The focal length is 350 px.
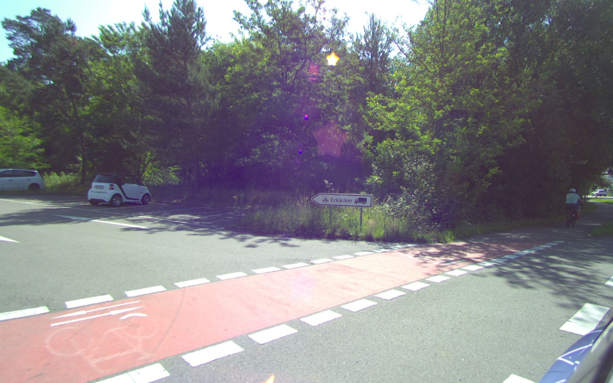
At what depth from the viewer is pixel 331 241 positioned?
9555mm

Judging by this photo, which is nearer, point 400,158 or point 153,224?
point 153,224

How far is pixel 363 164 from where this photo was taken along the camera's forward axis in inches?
771

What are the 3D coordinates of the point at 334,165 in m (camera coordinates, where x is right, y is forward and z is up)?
(1.58, 19.69, 1.43)

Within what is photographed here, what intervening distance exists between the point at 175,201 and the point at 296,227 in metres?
10.5

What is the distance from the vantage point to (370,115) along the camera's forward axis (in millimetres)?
20103

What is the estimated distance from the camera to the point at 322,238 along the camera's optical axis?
997cm

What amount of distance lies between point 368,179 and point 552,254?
829 cm

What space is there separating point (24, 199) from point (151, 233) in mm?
11897

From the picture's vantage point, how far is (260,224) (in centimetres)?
1125

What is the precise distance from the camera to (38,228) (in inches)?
363

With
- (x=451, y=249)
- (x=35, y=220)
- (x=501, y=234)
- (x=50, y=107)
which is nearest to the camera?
(x=451, y=249)

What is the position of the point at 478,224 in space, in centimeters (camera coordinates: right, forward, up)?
(679, 1405, -123)

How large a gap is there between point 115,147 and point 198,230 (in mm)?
17291

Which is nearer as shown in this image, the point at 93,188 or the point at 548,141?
the point at 93,188

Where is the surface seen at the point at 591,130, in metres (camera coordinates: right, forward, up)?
(15.69, 19.72, 3.27)

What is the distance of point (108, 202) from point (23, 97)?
14.2 m

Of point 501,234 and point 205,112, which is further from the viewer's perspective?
point 205,112

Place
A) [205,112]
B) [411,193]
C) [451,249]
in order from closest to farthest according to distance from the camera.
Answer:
[451,249] < [411,193] < [205,112]

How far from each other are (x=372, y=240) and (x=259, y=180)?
693 inches

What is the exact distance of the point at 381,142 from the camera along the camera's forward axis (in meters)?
19.4

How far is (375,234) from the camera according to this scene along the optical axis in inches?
405

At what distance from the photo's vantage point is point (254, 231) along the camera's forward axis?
10947 mm
